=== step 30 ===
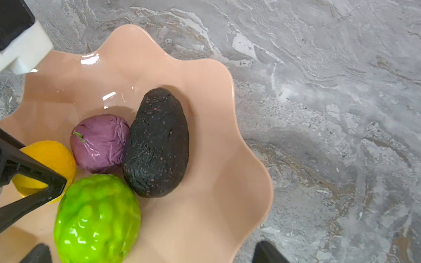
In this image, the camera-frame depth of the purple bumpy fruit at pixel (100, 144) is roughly 20 centimeters.
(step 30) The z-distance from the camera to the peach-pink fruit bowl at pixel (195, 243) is 21 centimeters.
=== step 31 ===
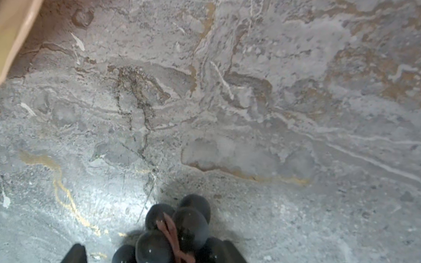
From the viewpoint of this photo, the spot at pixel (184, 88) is 14 centimeters away.
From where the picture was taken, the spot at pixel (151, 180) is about 15 centimeters away.
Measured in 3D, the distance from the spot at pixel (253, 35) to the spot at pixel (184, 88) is 4 centimeters.
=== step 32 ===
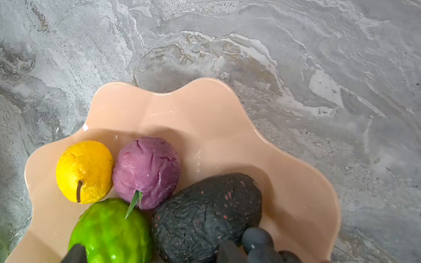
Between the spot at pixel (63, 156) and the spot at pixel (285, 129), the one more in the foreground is the spot at pixel (63, 156).
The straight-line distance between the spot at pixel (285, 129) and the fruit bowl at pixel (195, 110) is 9 centimeters.
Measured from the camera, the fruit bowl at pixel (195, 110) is 21 centimeters away.
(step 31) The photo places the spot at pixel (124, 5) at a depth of 13 centimeters.
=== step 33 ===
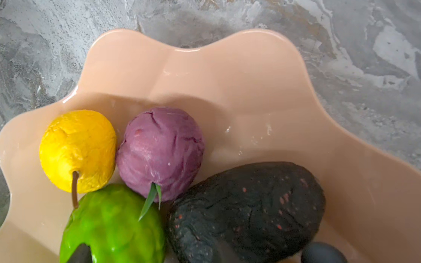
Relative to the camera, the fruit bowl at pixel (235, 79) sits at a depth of 16 centimeters.
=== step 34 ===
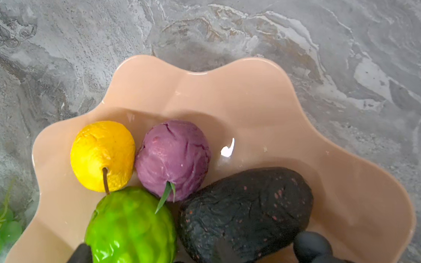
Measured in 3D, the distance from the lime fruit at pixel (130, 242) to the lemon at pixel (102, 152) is 5 centimeters.
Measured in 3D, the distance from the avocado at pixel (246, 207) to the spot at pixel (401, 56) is 18 centimeters.
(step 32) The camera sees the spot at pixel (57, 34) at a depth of 32 centimeters.
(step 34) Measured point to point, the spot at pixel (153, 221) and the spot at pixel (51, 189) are 9 centimeters apart.
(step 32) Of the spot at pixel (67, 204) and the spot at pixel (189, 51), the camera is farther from the spot at pixel (189, 51).
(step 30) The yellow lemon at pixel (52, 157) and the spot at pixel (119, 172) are 6 centimeters apart.
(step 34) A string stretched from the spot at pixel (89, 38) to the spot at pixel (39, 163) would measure 16 centimeters.
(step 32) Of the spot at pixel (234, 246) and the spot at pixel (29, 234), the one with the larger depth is the spot at pixel (29, 234).
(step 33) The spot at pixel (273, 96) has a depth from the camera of 16 centimeters.
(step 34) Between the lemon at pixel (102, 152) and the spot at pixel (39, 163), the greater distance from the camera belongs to the spot at pixel (39, 163).
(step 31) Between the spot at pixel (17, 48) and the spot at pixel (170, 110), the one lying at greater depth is the spot at pixel (170, 110).
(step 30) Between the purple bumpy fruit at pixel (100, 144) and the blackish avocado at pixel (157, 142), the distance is 5 centimeters.
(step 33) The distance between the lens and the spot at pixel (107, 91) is 17 centimeters.
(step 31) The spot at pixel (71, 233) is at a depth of 16 centimeters.
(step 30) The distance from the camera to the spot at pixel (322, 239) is 25 centimeters.
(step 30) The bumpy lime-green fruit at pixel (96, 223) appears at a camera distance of 17 centimeters.
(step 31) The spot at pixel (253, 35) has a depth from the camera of 14 centimeters.
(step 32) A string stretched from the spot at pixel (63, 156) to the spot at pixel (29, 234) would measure 8 centimeters.
